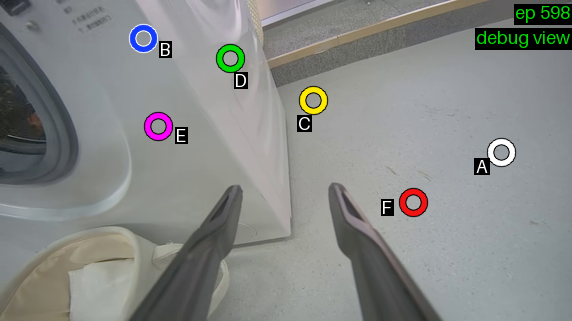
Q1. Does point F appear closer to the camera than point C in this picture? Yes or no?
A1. Yes.

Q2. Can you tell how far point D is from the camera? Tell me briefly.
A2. From the viewpoint of this photo, point D is 32.4 cm away.

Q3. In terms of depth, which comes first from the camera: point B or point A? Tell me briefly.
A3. Between point B and point A, the lens is nearest to point B.

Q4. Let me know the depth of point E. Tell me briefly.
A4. Point E is at a depth of 22.8 cm.

